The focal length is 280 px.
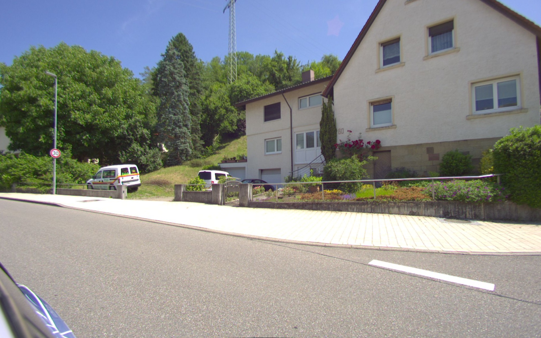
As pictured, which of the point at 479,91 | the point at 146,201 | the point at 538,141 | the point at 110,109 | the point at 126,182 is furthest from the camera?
the point at 110,109

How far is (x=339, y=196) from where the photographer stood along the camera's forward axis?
10.1 m

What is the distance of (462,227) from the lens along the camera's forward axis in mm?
7113

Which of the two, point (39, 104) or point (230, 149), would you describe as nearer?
point (39, 104)

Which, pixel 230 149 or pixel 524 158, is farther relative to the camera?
pixel 230 149

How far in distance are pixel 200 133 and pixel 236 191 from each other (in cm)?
2127

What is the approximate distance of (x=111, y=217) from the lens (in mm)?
9876

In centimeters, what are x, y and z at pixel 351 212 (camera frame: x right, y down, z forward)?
(286, 143, 939)

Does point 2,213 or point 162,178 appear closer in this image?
point 2,213

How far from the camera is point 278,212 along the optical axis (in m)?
9.63

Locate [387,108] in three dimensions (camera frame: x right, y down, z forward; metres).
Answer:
(7.13, -3.40, 16.52)

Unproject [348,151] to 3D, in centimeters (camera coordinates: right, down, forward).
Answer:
(422, -83, 1441)

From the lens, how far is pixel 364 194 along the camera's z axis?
1001 centimetres

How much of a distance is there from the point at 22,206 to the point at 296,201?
44.3 feet

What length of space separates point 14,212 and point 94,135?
16.6 meters

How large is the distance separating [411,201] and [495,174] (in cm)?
360

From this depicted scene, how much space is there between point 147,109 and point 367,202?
1117 inches

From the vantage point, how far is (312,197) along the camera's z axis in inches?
420

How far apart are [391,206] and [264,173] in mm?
14487

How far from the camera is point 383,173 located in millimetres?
13601

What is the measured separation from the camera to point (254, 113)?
909 inches

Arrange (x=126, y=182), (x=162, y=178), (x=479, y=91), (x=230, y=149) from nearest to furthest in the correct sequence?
(x=479, y=91), (x=126, y=182), (x=162, y=178), (x=230, y=149)

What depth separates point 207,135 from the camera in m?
35.5
